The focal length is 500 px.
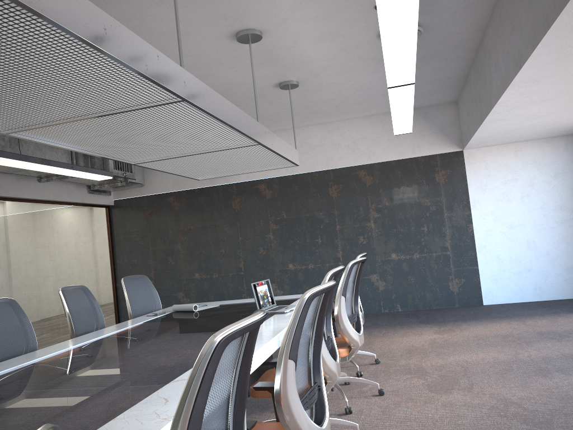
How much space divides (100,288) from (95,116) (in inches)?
261

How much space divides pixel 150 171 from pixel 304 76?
4.48 meters

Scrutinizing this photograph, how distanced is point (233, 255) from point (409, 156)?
3.57 metres

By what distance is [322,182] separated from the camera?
343 inches

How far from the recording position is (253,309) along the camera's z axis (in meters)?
4.81

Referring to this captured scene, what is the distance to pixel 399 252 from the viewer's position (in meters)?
8.36

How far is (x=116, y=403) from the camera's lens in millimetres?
2138

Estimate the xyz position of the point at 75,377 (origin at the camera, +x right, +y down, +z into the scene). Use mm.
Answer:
(-1162, 891, 2730)

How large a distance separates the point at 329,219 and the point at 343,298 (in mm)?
4761

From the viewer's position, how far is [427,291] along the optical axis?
8.23m

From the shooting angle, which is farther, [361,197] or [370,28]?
[361,197]

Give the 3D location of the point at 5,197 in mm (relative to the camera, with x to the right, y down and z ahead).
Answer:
(-4044, -254, 7151)

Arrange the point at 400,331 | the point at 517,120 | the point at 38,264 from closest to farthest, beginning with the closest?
1. the point at 517,120
2. the point at 400,331
3. the point at 38,264

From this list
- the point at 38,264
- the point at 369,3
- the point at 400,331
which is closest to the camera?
the point at 369,3

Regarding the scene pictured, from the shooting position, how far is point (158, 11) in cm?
407

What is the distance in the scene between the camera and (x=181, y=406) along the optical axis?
3.99ft

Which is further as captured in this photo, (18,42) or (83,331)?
(83,331)

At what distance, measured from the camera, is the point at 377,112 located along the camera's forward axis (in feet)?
27.4

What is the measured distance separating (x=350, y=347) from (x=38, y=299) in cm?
555

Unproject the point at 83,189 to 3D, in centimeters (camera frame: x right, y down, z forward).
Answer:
(-360, -45, 880)

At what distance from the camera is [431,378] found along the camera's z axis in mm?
4446

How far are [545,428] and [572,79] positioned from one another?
308cm

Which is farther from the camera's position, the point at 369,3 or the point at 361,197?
the point at 361,197
